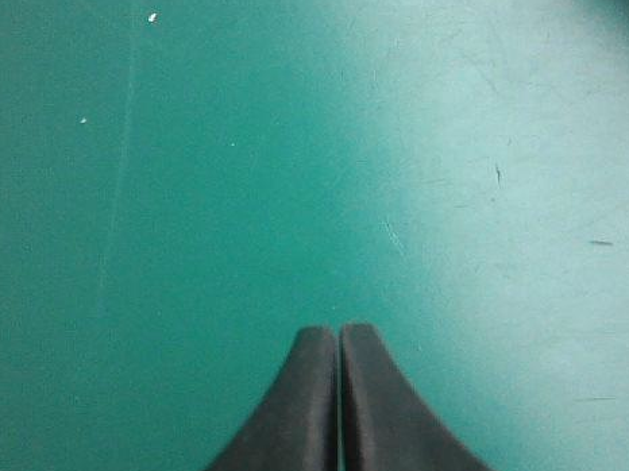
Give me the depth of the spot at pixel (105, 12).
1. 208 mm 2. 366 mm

2.

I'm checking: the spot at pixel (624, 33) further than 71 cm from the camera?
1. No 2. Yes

1.

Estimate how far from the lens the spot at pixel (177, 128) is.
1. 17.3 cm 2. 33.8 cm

2.

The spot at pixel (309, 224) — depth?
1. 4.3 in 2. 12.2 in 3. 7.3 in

2.

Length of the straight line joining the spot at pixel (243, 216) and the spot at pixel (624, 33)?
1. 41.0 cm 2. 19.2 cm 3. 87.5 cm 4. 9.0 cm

2.

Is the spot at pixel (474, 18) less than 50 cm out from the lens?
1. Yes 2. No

1.

